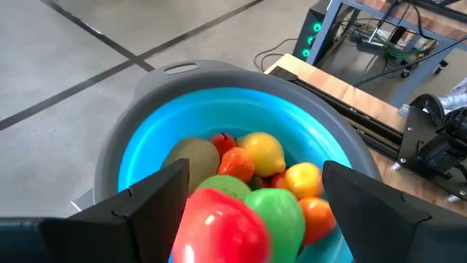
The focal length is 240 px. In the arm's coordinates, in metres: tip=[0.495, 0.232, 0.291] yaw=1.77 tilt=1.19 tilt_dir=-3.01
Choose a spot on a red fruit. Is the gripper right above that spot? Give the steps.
Red fruit: at (222, 223)
Spot straight below the gripper: (244, 209)
Offset right in the picture ≈ -0.012 m
Offset up in the picture ≈ -0.010 m
Picture right, in the arm's axes = (cos(yaw), sin(yaw)) = (cos(1.77), sin(1.77)) = (-0.198, 0.980)
Picture up, in the arm's axes = (-sin(yaw), cos(yaw)) = (-0.980, -0.198)
Move = offset right × picture right + offset up × picture up = -0.012 × (-0.198, 0.980) + (-0.010) × (-0.980, -0.198) = (0.012, -0.010) m
New position = tip + move = (0.495, 0.232) + (0.012, -0.010) = (0.507, 0.222) m
Length of the move = √(0.012² + (-0.010)²) = 0.016 m
Lined up (within 0.02 m)? 0.016 < 0.02, so yes
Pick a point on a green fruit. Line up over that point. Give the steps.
Green fruit: at (281, 215)
Spot straight below the gripper: (244, 209)
Offset right in the picture ≈ 0.029 m
Offset up in the picture ≈ 0.011 m (measured in the arm's xy plane; from this camera angle, the point appears below the landing spot)
Picture right, in the arm's axes = (cos(yaw), sin(yaw)) = (cos(1.77), sin(1.77)) = (-0.198, 0.980)
Picture up, in the arm's axes = (-sin(yaw), cos(yaw)) = (-0.980, -0.198)
Move = offset right × picture right + offset up × picture up = 0.029 × (-0.198, 0.980) + 0.011 × (-0.980, -0.198) = (-0.017, 0.026) m
New position = tip + move = (0.495, 0.232) + (-0.017, 0.026) = (0.478, 0.258) m
Length of the move = √((-0.017)² + 0.026²) = 0.031 m
Already lined up (within 0.02 m)? 0.031 ≥ 0.02, so no
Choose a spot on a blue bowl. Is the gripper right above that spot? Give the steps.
Blue bowl: at (219, 109)
Spot straight below the gripper: (244, 209)
Offset right in the picture ≈ -0.017 m
Offset up in the picture ≈ 0.125 m
Picture right, in the arm's axes = (cos(yaw), sin(yaw)) = (cos(1.77), sin(1.77)) = (-0.198, 0.980)
Picture up, in the arm's axes = (-sin(yaw), cos(yaw)) = (-0.980, -0.198)
Move = offset right × picture right + offset up × picture up = -0.017 × (-0.198, 0.980) + 0.125 × (-0.980, -0.198) = (-0.119, -0.041) m
New position = tip + move = (0.495, 0.232) + (-0.119, -0.041) = (0.376, 0.191) m
Length of the move = √((-0.119)² + (-0.041)²) = 0.126 m
Lined up (within 0.02 m)? 0.126 ≥ 0.02, so no
